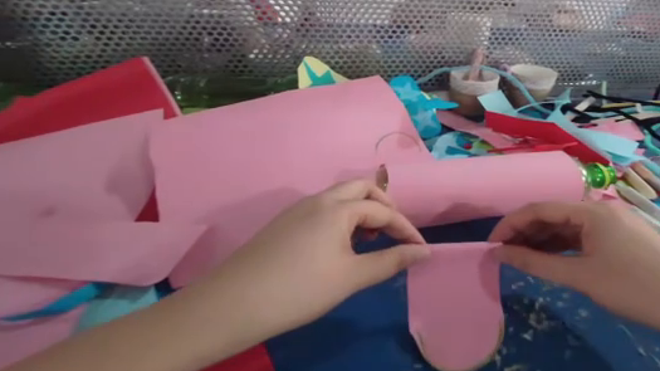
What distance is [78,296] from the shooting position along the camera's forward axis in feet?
1.06

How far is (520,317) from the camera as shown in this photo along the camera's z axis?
277mm

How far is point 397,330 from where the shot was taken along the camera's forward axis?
28.3 centimetres

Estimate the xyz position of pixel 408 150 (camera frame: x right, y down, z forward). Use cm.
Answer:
(7.7, -4.5, 41.3)

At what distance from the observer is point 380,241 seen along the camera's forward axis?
28.6 cm

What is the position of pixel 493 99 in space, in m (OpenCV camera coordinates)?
(0.203, -0.138, 0.469)

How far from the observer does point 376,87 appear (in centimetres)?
45.1

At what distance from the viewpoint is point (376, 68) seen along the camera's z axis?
0.61 m

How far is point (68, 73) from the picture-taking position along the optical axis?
70.8cm

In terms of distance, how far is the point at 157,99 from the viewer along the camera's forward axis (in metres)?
0.46

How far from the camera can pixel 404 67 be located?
597 mm

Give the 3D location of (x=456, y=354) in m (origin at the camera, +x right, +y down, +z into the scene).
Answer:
(0.076, 0.126, 0.265)

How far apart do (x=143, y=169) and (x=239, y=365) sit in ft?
0.75
